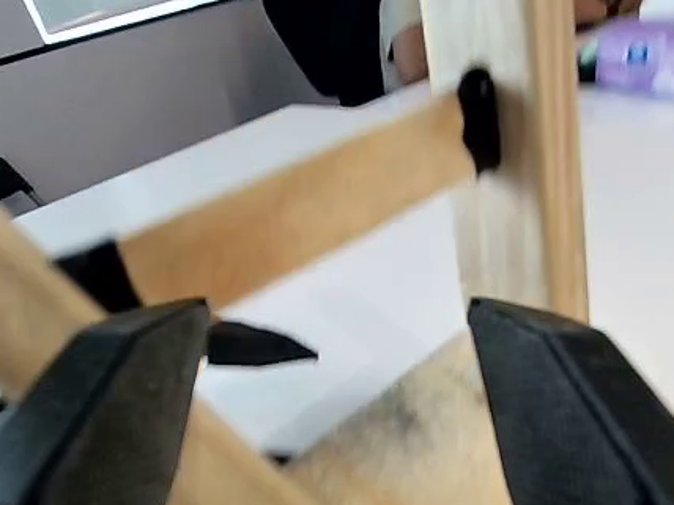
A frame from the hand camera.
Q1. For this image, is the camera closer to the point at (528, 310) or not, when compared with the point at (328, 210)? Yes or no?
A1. yes

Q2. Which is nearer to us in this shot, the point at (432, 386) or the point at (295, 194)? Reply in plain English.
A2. Should be the point at (295, 194).

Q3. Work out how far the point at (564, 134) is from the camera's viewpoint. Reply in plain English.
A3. Estimated at 0.154 meters.

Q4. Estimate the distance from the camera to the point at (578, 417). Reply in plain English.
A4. The point at (578, 417) sits about 0.060 meters away.

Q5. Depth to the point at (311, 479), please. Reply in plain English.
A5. Around 0.194 meters.

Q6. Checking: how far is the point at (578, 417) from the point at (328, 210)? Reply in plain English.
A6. Approximately 0.103 meters.

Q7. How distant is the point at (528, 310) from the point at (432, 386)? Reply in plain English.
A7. Roughly 0.148 meters in a straight line.

